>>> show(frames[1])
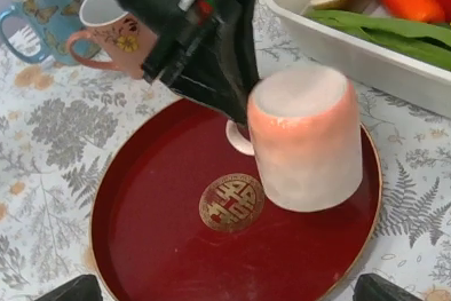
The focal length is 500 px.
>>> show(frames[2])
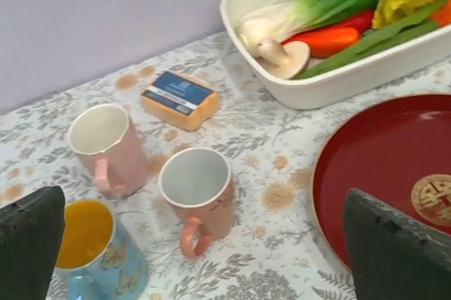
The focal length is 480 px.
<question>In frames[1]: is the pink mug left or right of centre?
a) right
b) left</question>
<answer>a</answer>
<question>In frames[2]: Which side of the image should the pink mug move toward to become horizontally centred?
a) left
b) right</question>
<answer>b</answer>
